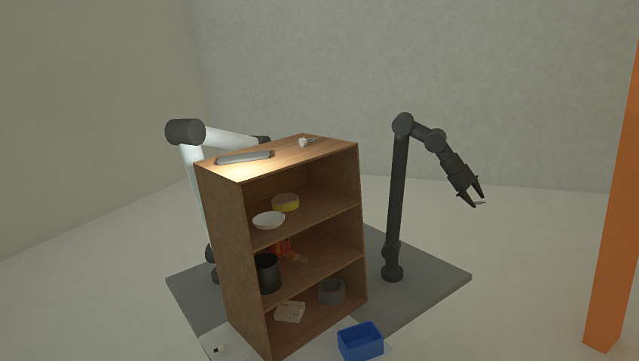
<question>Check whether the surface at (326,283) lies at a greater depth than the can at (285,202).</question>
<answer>yes</answer>
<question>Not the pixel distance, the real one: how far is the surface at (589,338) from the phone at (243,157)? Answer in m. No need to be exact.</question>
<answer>The segment joining the surface at (589,338) and the phone at (243,157) has a length of 2.0 m.</answer>
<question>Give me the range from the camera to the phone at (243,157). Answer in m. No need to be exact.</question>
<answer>The distance from the camera to the phone at (243,157) is 1.0 m.</answer>
